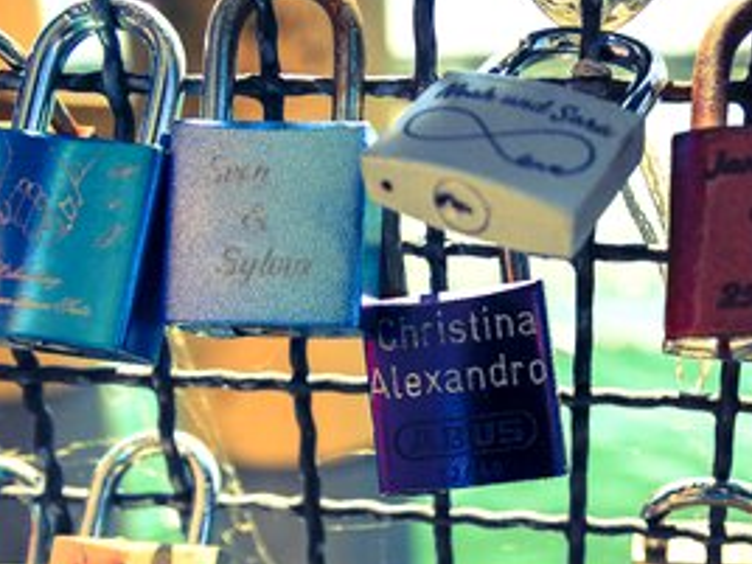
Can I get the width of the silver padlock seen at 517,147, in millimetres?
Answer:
About 34 millimetres
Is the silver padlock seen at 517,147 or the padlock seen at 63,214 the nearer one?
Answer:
The silver padlock
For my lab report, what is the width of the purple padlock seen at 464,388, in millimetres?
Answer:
About 36 millimetres
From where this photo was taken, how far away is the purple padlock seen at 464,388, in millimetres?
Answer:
About 309 millimetres
